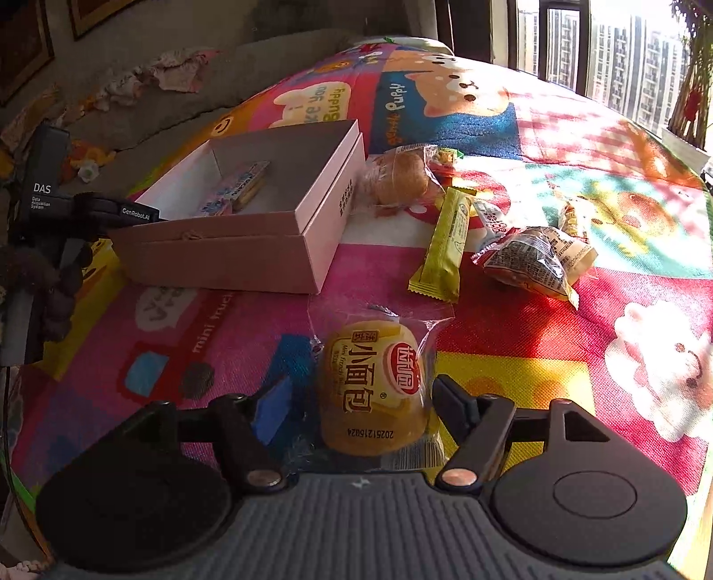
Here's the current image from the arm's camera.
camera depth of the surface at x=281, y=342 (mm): 212
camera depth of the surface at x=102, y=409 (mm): 180
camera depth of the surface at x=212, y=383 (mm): 194
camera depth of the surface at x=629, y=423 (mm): 138
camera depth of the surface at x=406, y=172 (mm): 284
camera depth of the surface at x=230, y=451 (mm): 65
